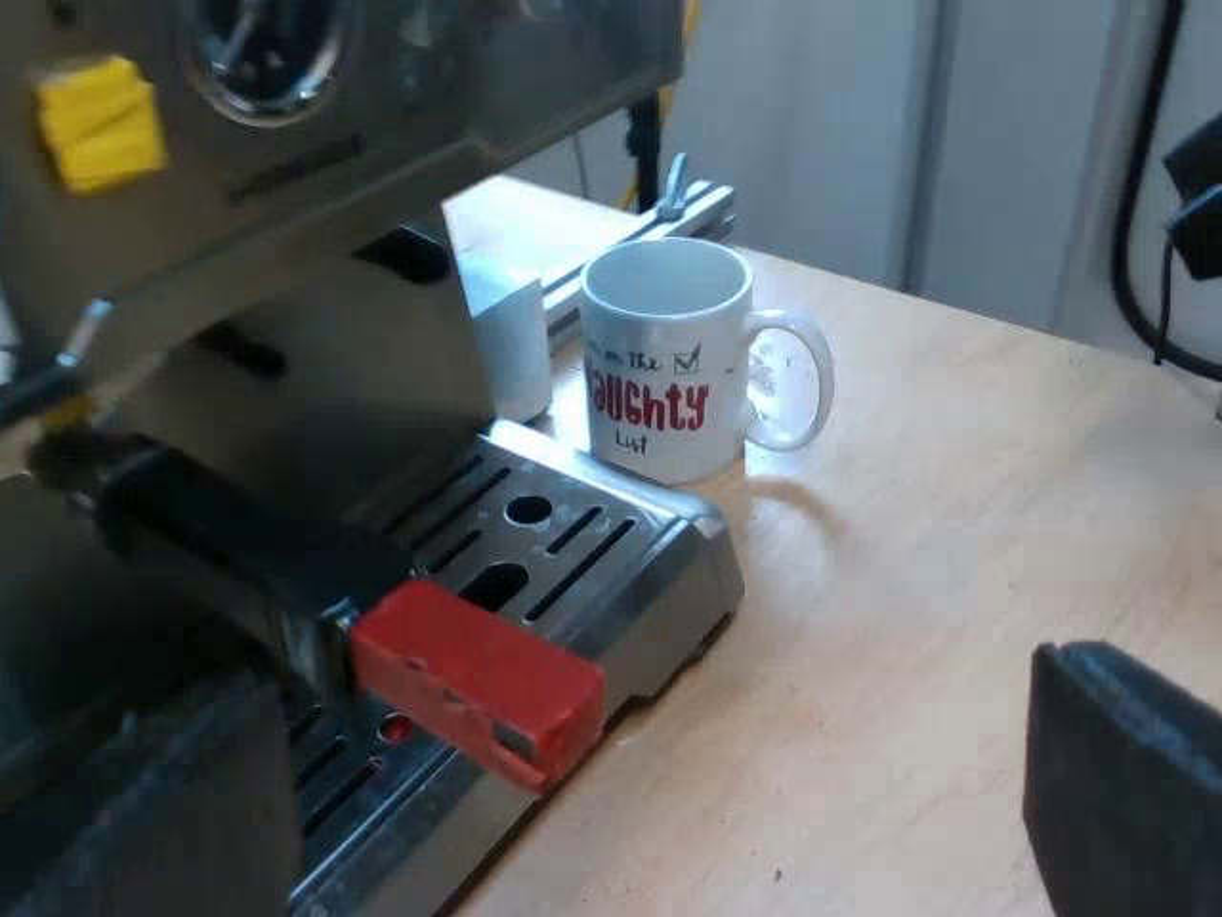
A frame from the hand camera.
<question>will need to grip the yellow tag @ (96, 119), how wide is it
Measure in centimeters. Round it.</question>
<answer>That'd be about 2 centimeters.</answer>
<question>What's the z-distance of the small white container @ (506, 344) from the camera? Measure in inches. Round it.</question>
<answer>22 inches, roughly.</answer>
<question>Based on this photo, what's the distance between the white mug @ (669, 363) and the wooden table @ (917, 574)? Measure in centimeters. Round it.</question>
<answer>Estimated: 14 centimeters.</answer>
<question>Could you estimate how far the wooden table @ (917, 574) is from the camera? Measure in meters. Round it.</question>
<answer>Its depth is about 0.51 meters.</answer>
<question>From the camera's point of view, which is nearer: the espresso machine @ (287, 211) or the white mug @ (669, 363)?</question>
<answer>The espresso machine is closer.</answer>
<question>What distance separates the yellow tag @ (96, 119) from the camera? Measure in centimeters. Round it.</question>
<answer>Around 21 centimeters.</answer>
